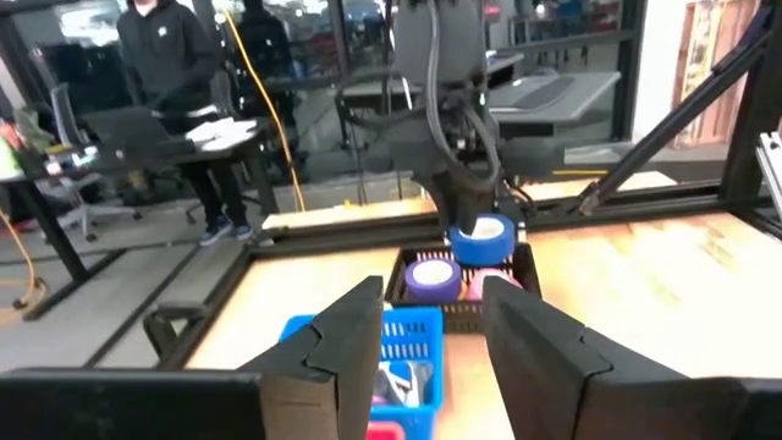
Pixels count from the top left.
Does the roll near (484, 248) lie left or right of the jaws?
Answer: Right
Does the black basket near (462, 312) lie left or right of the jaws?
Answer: Right
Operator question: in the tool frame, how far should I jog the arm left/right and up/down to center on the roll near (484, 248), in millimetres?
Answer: Right: 78 mm, down: 101 mm
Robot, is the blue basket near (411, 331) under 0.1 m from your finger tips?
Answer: Nope
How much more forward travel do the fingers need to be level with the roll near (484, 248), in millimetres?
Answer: 264 mm
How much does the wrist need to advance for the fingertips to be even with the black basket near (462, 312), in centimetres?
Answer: 25.1 cm
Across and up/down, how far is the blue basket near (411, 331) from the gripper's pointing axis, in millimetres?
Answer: Right: 5 mm, down: 173 mm
